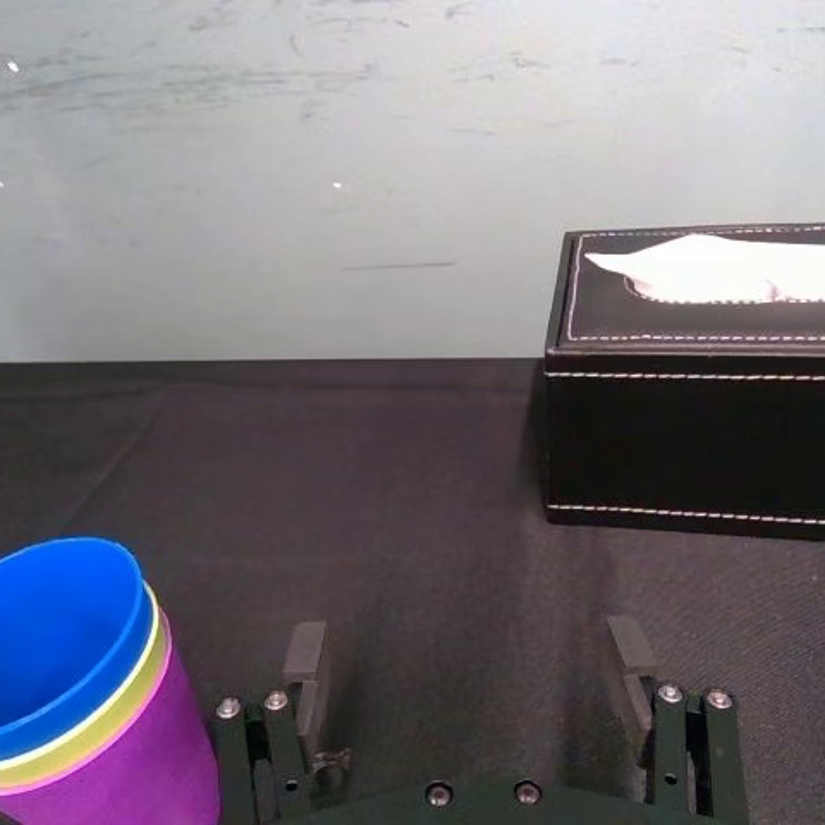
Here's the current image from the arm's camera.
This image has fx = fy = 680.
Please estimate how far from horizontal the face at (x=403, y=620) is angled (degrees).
0 degrees

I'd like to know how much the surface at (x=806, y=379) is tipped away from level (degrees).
87 degrees

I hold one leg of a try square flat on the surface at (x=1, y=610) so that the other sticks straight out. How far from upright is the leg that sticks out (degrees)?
82 degrees

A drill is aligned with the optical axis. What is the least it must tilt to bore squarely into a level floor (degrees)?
55 degrees

